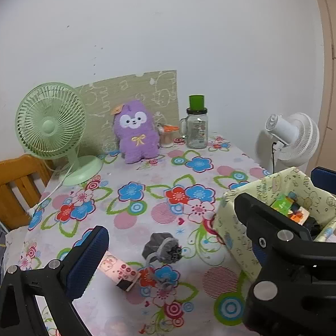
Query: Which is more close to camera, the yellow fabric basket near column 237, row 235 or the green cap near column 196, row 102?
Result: the yellow fabric basket
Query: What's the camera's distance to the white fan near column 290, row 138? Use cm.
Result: around 67.8 centimetres
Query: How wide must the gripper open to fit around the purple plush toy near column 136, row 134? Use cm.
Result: around 13.6 centimetres
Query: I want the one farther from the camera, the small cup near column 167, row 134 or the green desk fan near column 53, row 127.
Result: the small cup
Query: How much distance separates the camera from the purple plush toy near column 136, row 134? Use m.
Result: around 0.531 metres
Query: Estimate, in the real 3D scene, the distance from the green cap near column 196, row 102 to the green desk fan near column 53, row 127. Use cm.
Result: around 43.2 centimetres
